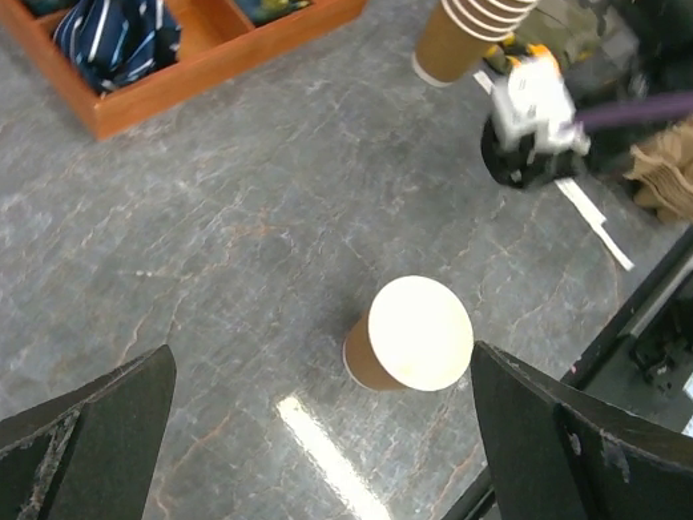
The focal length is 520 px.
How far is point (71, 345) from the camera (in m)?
0.394
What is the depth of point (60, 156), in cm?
43.8
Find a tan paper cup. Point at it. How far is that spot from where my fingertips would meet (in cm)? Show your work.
Where the fingertips would meet: pixel (320, 358), depth ≈ 14.9 cm
Tan paper cup: pixel (413, 341), depth ≈ 38.9 cm
Forward = object depth - fingertip depth = 38.9 - 14.9 = 24.0 cm
Right of the fingertips ≈ 6.6 cm
Down from the fingertips ≈ 1.7 cm
Straight-line distance = √(forward² + right² + down²) = √(24.0² + 6.6² + 1.7²) = 24.9 cm
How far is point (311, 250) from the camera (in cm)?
49.0
